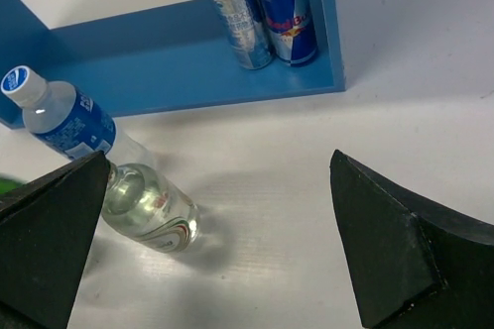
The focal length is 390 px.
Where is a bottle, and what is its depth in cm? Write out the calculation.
Location: (60, 114)
Opposite edges: (57, 151), (92, 101)
Size in pixels = sqrt((92 - 57)^2 + (151 - 101)^2) = 61 px
True size ≈ 5.7 cm
Distance = focal length * true size / size in pixels = 390 * 5.7 / 61 = 36.4 cm
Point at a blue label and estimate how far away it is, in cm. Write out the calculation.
Location: (88, 131)
Opposite edges: (62, 152), (101, 110)
Size in pixels = sqrt((101 - 62)^2 + (152 - 110)^2) = 57 px
True size ≈ 5.5 cm
Distance = focal length * true size / size in pixels = 390 * 5.5 / 57 = 37.6 cm
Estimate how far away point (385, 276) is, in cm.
9.5
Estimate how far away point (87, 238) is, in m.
0.132
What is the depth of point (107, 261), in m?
0.446
